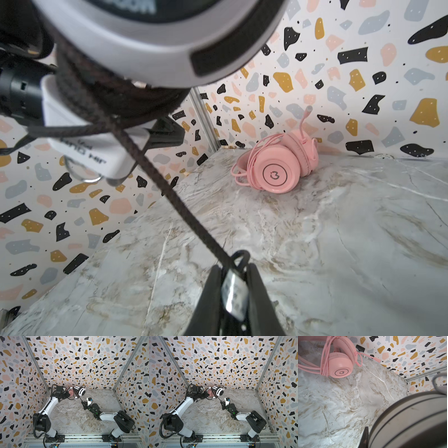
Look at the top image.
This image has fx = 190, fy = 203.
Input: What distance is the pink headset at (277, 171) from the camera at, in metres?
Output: Around 0.386 metres.
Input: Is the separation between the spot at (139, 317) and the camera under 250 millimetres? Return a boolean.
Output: False
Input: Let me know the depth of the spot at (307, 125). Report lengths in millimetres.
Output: Around 506 millimetres.
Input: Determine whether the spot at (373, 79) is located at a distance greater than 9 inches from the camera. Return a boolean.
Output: True
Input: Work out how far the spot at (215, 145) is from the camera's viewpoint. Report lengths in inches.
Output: Around 32.2 inches.
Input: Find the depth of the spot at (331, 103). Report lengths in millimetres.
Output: Around 434 millimetres.
